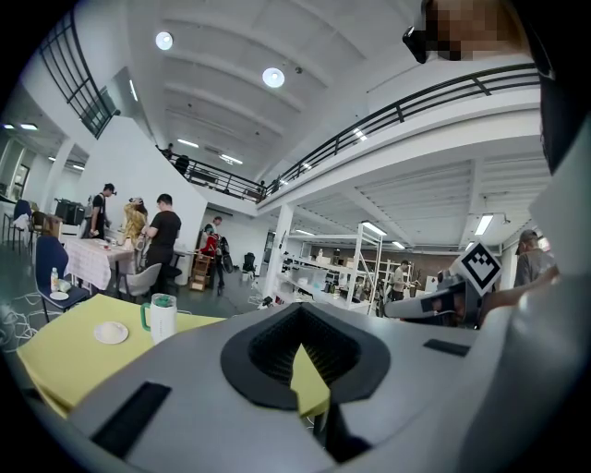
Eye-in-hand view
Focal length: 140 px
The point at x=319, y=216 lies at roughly 4.470 meters from the camera.
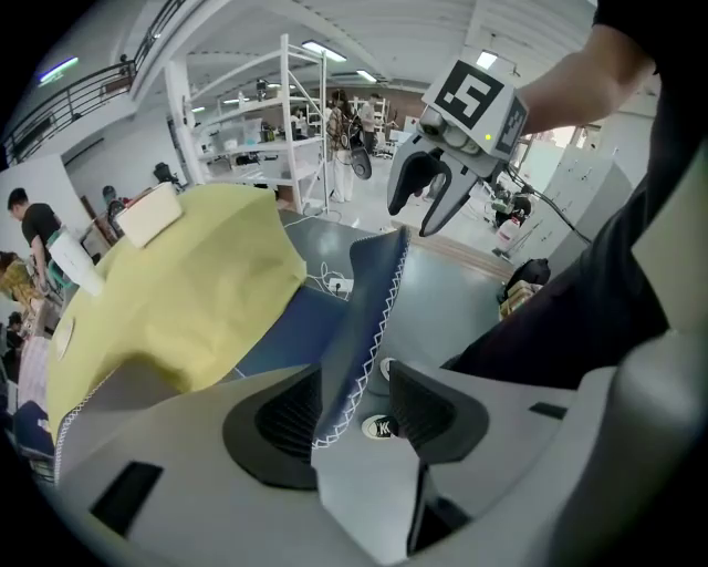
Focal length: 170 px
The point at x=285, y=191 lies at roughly 2.041 meters from the camera.
